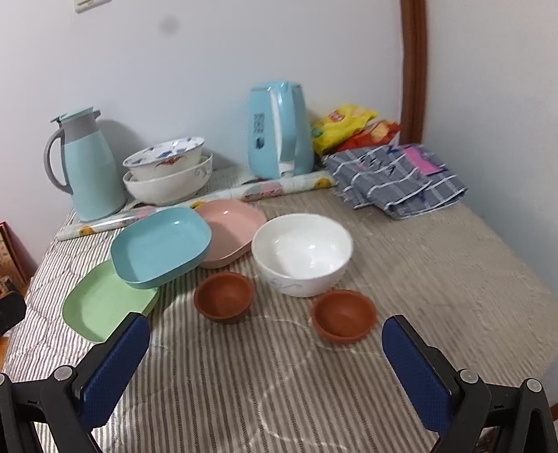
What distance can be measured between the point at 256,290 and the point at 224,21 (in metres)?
0.56

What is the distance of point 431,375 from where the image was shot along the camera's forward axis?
0.215 ft

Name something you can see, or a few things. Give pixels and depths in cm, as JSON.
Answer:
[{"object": "white bowl", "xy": [301, 254], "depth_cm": 37.2}, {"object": "pink plate", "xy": [232, 228], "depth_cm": 45.5}, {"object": "teal thermos jug", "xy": [87, 165], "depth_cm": 44.1}, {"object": "green plate", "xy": [105, 305], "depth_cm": 31.6}, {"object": "blue plate", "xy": [161, 245], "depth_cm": 36.5}, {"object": "blue kettle", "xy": [279, 130], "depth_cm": 50.0}]

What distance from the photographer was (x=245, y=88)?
579mm

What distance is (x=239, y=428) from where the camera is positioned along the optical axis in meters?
0.20

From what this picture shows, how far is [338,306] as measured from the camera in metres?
0.30

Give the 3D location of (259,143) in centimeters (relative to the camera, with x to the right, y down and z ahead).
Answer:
(-3.8, -16.6, 53.4)

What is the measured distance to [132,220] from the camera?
0.47 metres

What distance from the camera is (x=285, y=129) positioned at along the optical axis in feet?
1.49

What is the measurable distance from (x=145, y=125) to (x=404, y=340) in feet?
2.13

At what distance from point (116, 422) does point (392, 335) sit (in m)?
0.28

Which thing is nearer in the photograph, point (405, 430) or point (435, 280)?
point (405, 430)

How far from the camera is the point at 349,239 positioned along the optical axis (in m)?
0.33

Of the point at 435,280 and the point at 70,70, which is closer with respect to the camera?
the point at 435,280

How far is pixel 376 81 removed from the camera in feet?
2.13

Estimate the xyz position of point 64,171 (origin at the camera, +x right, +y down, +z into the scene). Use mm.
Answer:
(-437, -118, 428)

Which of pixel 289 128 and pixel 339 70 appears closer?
pixel 289 128

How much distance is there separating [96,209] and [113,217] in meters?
0.07
